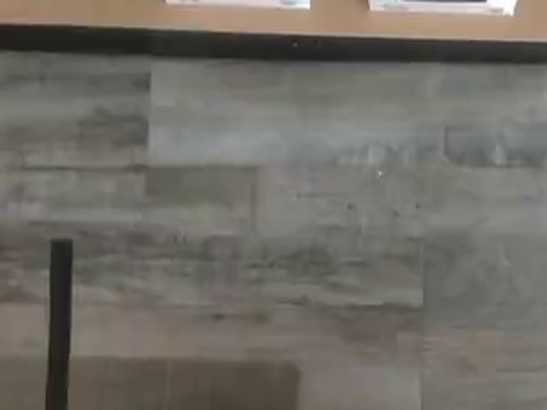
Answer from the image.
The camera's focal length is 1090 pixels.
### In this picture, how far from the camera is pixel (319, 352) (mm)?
The camera is 948mm from pixel (319, 352).

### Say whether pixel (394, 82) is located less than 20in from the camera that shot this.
no

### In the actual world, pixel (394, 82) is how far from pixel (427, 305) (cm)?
20.2cm

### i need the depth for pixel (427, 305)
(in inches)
37.1in.

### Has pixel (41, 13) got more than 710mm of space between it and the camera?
yes

